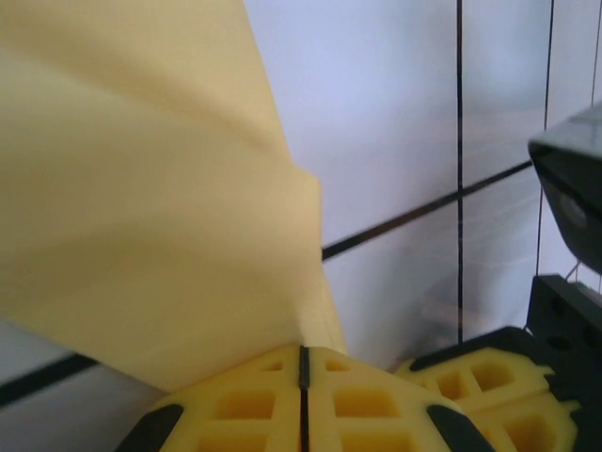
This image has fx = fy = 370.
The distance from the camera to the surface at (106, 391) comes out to 6.6 centimetres.
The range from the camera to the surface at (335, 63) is 9.3 centimetres.
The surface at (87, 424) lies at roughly 6.5 centimetres from the camera.
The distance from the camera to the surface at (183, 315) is 7.4 centimetres.
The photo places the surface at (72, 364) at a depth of 6.2 centimetres.
